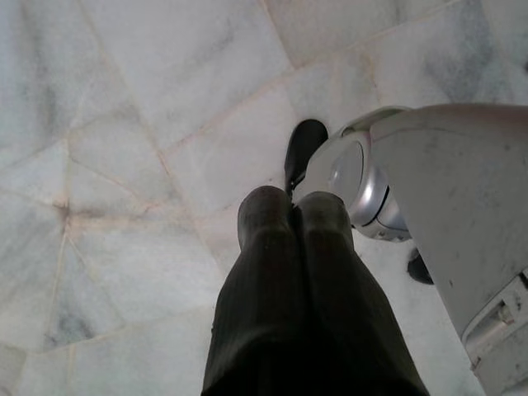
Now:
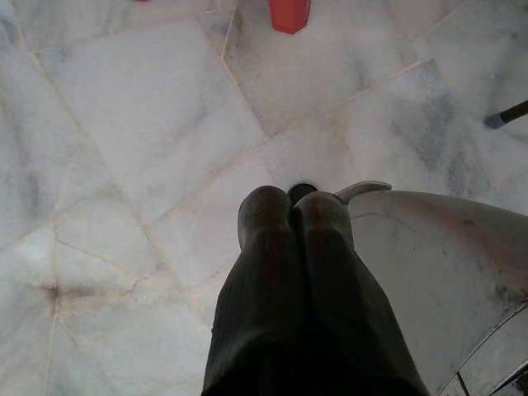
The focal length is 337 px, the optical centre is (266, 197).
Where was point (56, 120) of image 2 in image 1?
[77, 32]
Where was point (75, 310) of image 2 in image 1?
[85, 231]
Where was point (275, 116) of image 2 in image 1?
[304, 46]
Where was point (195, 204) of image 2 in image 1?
[213, 132]
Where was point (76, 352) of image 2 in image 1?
[83, 274]
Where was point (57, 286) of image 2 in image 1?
[68, 205]
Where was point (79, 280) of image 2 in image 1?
[90, 202]
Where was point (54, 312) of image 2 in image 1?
[64, 231]
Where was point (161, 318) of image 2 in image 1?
[169, 247]
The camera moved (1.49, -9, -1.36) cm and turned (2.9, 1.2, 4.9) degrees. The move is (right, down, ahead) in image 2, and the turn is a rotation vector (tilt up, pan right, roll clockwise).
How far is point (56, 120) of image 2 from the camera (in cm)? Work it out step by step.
In image 1: (77, 32)
Lens distortion: small
With the camera's turn undone = (77, 32) rotated by (-2.9, -1.2, -4.9) degrees = (59, 67)
Shift in y = 67 - 120 = -53 px
Pixels from centre = 67 - 197 = -130 px
Depth = (focal length * move down - pixels from centre * move ahead) / shift = (337 * (-9) - (-130) * (-1.36)) / (-53) = (-3033 - 176.8) / (-53) = -3209.8 / (-53) = 60.6 cm
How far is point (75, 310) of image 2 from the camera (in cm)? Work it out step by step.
In image 1: (85, 231)
Lens distortion: small
With the camera's turn undone = (85, 231) rotated by (-2.9, -1.2, -4.9) degrees = (79, 265)
Shift in y = 265 - 310 = -45 px
Pixels from centre = 265 - 197 = 68 px
Depth = (focal length * move down - pixels from centre * move ahead) / shift = (337 * (-9) - 68 * (-1.36)) / (-45) = (-3033 - (-92.48)) / (-45) = -2940.52 / (-45) = 65.3 cm
